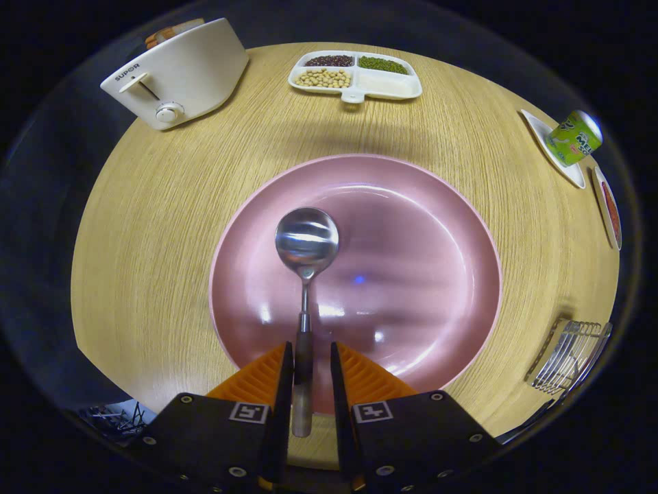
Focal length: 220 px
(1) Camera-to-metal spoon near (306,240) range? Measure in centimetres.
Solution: 16 cm
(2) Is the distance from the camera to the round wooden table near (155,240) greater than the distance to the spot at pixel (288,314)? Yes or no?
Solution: yes
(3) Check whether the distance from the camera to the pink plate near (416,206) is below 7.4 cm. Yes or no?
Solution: no
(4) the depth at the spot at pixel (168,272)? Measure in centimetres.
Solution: 18 cm
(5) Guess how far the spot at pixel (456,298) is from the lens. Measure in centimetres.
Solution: 15 cm
